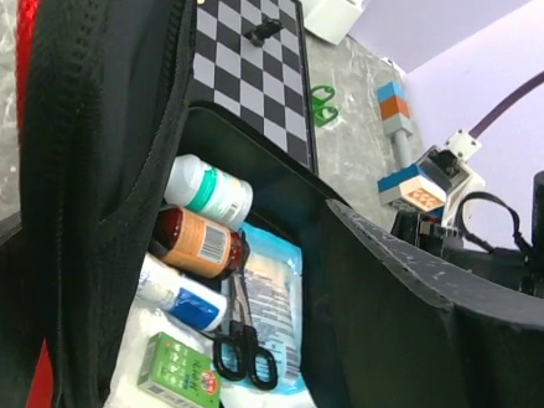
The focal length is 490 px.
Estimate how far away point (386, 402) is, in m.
0.093
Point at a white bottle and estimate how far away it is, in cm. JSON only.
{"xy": [205, 190], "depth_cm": 39.8}
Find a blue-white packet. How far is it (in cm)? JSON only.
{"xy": [273, 268], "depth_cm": 45.3}
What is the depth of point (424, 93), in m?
0.931
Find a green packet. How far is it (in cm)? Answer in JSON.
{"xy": [177, 373], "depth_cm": 32.1}
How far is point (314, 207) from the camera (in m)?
0.474
